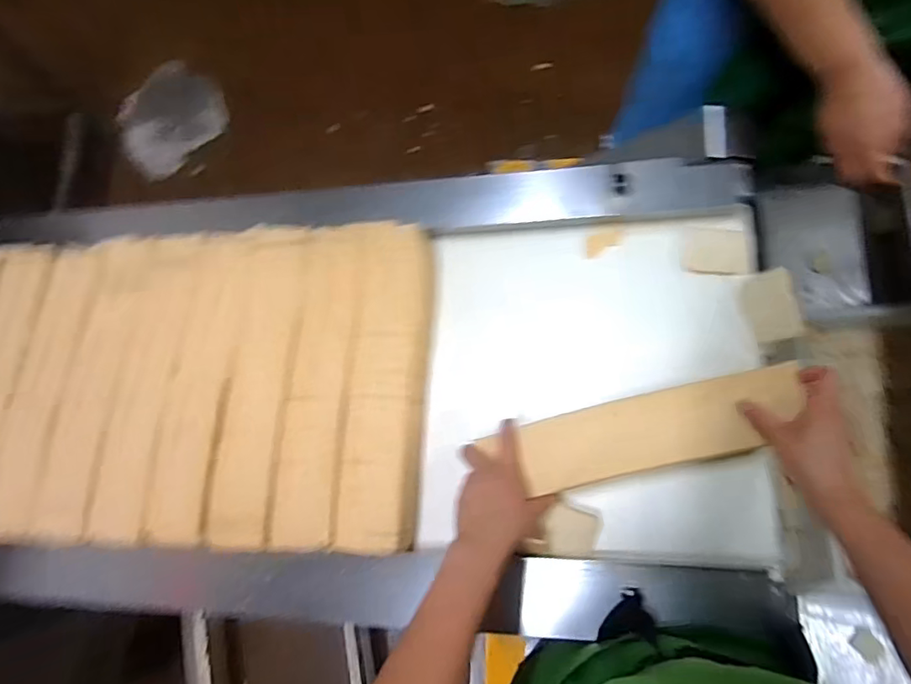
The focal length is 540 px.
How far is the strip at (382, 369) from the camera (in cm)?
63.6
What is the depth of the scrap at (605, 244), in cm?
68.6
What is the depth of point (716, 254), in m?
0.624
